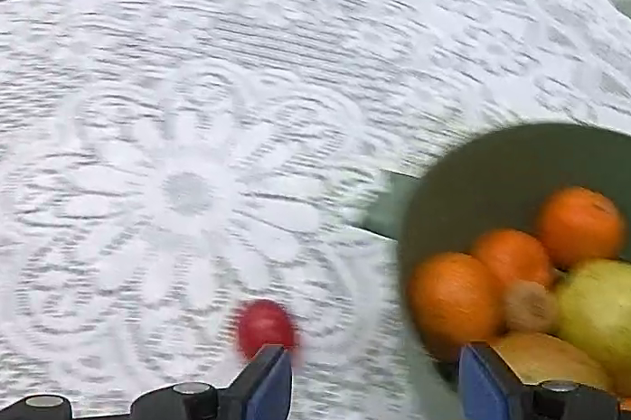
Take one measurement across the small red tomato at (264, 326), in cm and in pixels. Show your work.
Physical size ≈ 2.7 cm
Endpoints: (235, 332), (293, 322)
Size in pixels = √((293 − 235)² + (332 − 322)²) = 59 px
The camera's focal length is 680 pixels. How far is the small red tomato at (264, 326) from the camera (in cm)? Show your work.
Distance from the camera = focal length × physical size ÷ size in pixels = 680 × 2.7 ÷ 59 = 31.1 cm
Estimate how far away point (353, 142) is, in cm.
42.7
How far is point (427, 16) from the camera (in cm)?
55.1
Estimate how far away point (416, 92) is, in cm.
47.4
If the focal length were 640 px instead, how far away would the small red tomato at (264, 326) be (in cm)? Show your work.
Distance from the camera = focal length × physical size ÷ size in pixels = 640 × 2.7 ÷ 59 = 29.3 cm
